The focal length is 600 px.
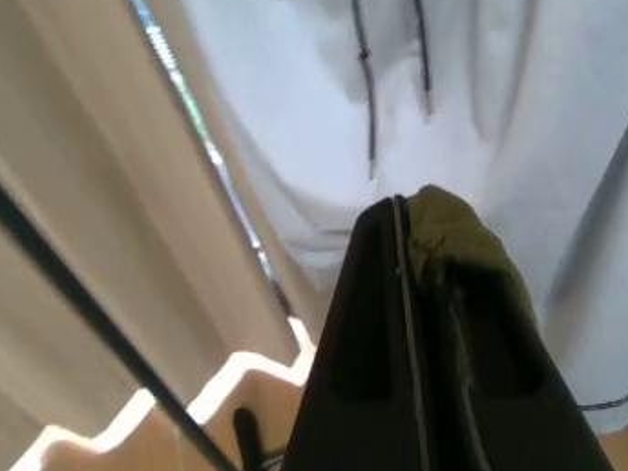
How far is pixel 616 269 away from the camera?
0.432m

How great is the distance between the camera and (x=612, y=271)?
43.5 cm

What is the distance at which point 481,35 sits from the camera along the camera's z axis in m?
0.371

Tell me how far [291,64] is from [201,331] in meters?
0.570

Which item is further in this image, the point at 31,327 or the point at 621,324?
the point at 31,327

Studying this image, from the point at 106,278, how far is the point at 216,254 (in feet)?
0.494

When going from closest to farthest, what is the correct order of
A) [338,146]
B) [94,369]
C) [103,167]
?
[338,146]
[103,167]
[94,369]

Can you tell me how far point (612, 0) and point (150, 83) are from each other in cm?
51.5

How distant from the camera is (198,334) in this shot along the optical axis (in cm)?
98.6

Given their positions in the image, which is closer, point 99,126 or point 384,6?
point 384,6

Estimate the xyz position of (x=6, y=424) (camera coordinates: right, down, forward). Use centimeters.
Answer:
(-50.1, 31.0, 101.4)

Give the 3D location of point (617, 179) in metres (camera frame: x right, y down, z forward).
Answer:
(0.202, -0.037, 0.379)

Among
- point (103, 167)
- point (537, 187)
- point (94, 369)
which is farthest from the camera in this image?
point (94, 369)

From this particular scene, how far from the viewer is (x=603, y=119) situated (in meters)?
0.336

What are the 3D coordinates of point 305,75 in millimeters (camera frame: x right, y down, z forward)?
(-6, -142, 532)

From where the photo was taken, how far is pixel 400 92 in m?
0.479

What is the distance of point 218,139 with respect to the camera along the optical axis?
76.4 cm

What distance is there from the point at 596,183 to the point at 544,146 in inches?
1.89

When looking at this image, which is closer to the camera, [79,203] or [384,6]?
[384,6]

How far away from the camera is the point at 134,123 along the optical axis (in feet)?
2.346

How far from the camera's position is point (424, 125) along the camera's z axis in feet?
1.582

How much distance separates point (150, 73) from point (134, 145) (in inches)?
4.13

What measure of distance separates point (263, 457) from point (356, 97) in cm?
69.0
